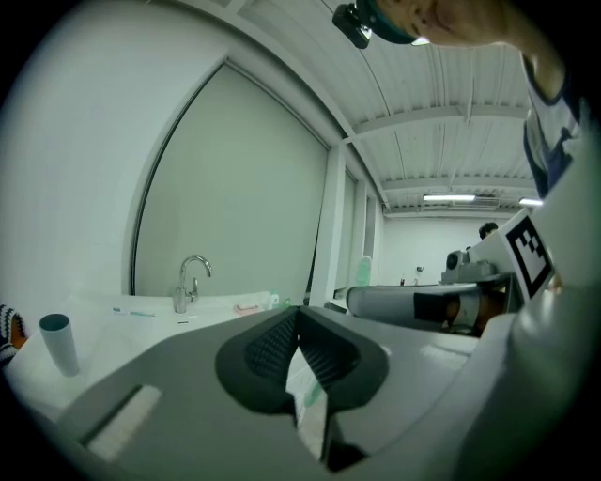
From where the picture was taken, the spot at pixel [313, 223] is about 1.60 m away.
Measured point to point, the spot at pixel [313, 223] and the spot at pixel [389, 169] are 2.22 m apart.
Comparing the spot at pixel [297, 222] with the spot at pixel [343, 239], the object at greater depth is the spot at pixel [343, 239].
The spot at pixel [247, 229] appears at a camera distance of 0.98 m.
Comparing the spot at pixel [265, 259] and the spot at pixel [376, 251], the smaller distance from the camera belongs to the spot at pixel [265, 259].
The camera depth at the spot at pixel [389, 169] is 2.43 m.
